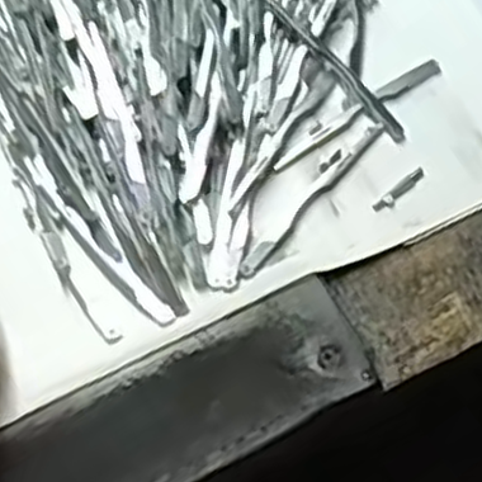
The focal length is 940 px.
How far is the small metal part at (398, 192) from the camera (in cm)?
43.8
